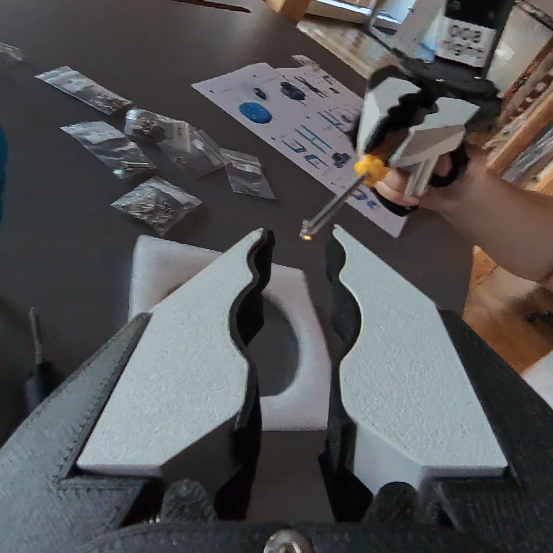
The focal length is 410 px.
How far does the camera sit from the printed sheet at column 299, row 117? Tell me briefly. From the lens, the printed sheet at column 299, row 117 is about 53.1 cm away.
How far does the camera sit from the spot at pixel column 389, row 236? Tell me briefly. From the lens, the spot at pixel column 389, row 236 is about 44.4 cm away.
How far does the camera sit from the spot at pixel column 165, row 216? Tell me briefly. From the lens, the spot at pixel column 165, row 216 is about 29.3 cm away.
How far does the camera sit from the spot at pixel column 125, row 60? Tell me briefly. From the lens, the spot at pixel column 125, row 60 is about 42.9 cm away.
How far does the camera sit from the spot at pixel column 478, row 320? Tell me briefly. From the lens, the spot at pixel column 478, row 320 is about 290.0 cm away.
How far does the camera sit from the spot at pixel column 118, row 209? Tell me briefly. From the lens, the spot at pixel column 118, row 209 is about 27.9 cm away.
